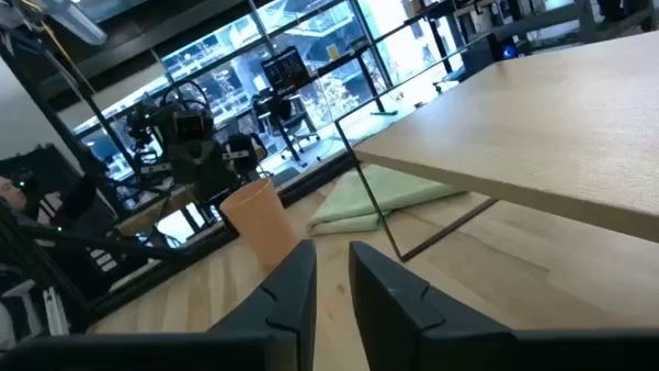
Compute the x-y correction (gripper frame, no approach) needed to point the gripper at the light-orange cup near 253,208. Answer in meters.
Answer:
Left by 0.087 m and down by 0.143 m
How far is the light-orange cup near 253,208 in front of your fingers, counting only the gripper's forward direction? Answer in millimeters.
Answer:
381 mm
